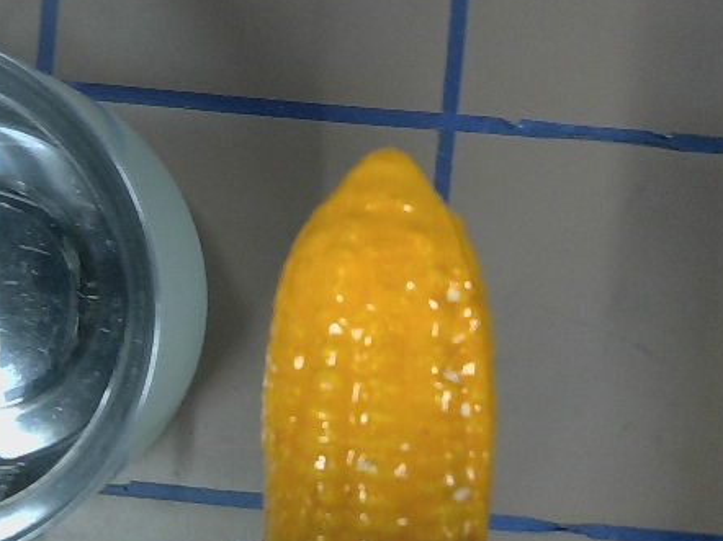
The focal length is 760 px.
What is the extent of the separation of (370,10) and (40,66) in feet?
0.653

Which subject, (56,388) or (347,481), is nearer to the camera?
(347,481)

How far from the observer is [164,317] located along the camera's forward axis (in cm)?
32.5

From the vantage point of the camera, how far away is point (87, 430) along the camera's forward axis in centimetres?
32.9

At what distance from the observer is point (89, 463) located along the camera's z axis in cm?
32.3

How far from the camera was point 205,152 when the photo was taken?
45.2 cm

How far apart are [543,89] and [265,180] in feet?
0.568

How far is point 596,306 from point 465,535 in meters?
0.358

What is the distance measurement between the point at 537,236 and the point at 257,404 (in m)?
0.197

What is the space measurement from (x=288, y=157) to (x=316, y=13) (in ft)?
0.281

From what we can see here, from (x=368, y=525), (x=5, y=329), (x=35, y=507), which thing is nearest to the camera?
(x=368, y=525)

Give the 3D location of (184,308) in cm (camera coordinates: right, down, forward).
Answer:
(-8.5, 1.8, 35.8)

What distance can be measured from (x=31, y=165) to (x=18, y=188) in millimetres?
17

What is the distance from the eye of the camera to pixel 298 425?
0.131 metres

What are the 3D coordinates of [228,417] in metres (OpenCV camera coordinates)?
(-0.081, 0.090, 0.454)

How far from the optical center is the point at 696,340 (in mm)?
469

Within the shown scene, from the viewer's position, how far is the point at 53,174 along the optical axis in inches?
15.31

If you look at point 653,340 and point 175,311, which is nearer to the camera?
point 175,311

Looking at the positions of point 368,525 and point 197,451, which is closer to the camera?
point 368,525

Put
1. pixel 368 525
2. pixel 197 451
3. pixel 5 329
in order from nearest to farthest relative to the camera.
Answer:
pixel 368 525
pixel 5 329
pixel 197 451

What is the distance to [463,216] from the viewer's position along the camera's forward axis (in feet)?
1.512

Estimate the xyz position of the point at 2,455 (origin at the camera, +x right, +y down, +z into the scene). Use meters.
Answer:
(-0.193, 0.099, 0.390)

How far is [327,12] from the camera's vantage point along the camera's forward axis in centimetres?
45.5
